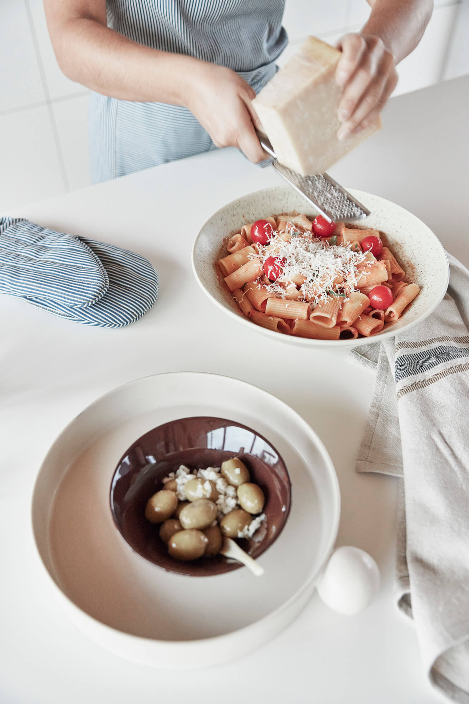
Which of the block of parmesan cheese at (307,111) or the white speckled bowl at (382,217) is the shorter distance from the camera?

block of parmesan cheese

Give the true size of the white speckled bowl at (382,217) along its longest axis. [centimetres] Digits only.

27.5

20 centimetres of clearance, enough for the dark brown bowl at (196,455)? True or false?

true

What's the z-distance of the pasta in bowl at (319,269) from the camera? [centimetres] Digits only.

74.4

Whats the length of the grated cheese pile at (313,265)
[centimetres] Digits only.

11.1

